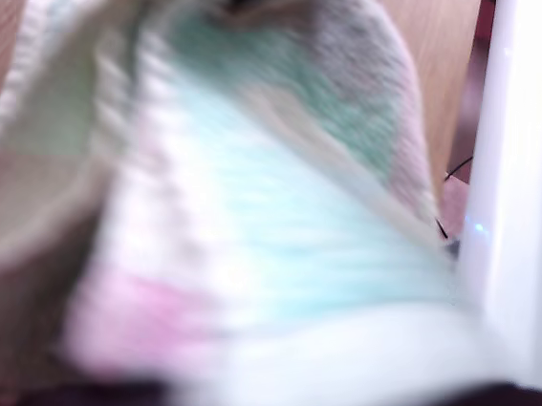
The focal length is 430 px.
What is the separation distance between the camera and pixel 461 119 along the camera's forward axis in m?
0.204

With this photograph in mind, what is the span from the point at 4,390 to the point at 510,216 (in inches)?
7.89

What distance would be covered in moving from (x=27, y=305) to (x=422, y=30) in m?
0.202

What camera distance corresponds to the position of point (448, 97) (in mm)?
203

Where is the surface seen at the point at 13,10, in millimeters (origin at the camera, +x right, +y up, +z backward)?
(-80, 60, -135)

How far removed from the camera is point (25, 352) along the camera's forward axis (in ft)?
0.381

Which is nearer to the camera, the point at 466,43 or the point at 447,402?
the point at 447,402

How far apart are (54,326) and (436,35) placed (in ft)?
0.674

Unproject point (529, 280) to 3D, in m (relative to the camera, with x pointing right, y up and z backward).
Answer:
(0.109, -0.033, -0.184)

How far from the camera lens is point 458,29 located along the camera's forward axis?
0.730 ft

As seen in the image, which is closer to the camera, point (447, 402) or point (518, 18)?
point (447, 402)

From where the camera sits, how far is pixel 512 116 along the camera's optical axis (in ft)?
0.708

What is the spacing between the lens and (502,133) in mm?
215

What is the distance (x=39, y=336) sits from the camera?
0.386ft

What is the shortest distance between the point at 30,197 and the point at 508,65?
234mm

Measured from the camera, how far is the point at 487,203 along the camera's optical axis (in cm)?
20.0

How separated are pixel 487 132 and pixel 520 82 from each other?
3.5 cm

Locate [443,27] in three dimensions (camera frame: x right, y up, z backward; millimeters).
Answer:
(86, 88, -218)

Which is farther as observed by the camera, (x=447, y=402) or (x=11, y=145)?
(x=11, y=145)

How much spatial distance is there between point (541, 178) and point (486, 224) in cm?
4.0

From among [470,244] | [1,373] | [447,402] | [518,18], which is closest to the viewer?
[447,402]

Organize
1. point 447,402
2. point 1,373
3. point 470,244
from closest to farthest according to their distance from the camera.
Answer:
point 447,402
point 1,373
point 470,244

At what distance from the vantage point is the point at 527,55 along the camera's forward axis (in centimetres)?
23.6
